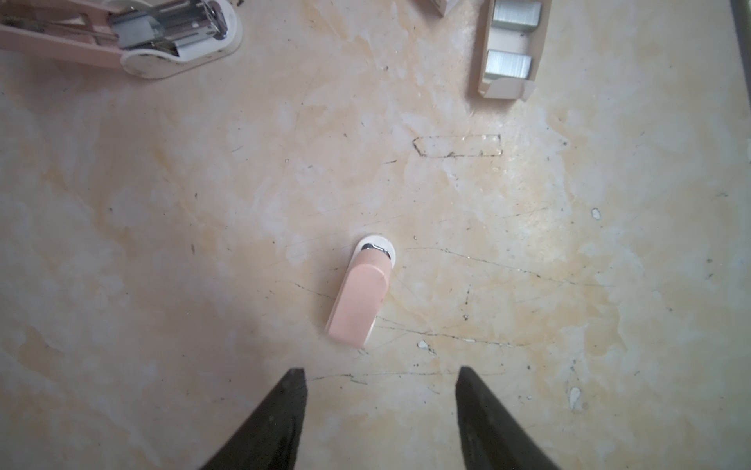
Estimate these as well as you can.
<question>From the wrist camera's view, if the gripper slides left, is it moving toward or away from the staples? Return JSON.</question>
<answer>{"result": "away from"}</answer>
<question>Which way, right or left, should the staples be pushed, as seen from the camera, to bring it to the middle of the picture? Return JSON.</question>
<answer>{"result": "left"}</answer>
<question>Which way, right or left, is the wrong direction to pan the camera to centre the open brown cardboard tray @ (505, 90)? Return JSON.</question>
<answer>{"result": "left"}</answer>
